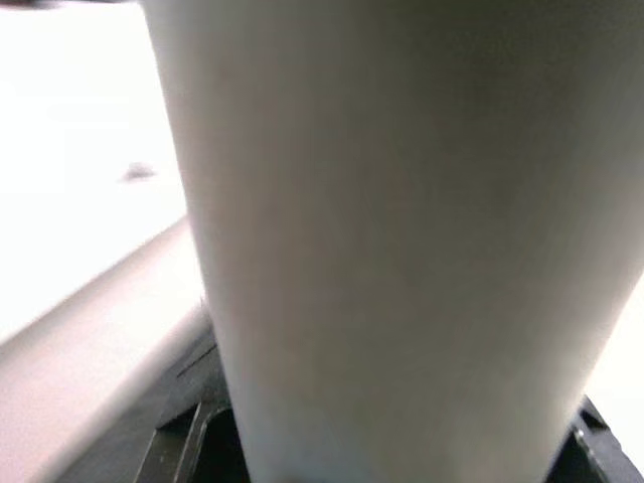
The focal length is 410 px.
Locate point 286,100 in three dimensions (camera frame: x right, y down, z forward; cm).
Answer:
(-0.3, -1.3, 3.9)

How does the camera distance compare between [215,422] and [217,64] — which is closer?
[217,64]

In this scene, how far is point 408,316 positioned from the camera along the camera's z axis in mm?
45

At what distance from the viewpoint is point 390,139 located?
1.50 inches

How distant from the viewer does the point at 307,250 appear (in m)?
0.04

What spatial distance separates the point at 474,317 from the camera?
0.147 ft

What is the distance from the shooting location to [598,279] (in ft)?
0.15

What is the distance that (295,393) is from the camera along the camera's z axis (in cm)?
5.5

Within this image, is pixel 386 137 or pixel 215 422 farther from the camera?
pixel 215 422

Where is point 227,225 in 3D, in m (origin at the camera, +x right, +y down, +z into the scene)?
(-0.011, -0.001, 0.048)

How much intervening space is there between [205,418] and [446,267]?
1.70 inches

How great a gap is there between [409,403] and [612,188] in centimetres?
3.4

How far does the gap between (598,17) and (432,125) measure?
0.01 metres

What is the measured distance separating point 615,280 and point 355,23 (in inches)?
1.64

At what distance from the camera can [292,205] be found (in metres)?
0.04

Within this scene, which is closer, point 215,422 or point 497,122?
point 497,122

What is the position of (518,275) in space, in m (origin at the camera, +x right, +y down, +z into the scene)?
(0.021, 0.004, 0.043)

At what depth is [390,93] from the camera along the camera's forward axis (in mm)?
37

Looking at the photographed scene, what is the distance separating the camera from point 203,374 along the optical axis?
6.7cm

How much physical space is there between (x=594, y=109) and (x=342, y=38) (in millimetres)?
24

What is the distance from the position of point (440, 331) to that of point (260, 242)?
0.075ft
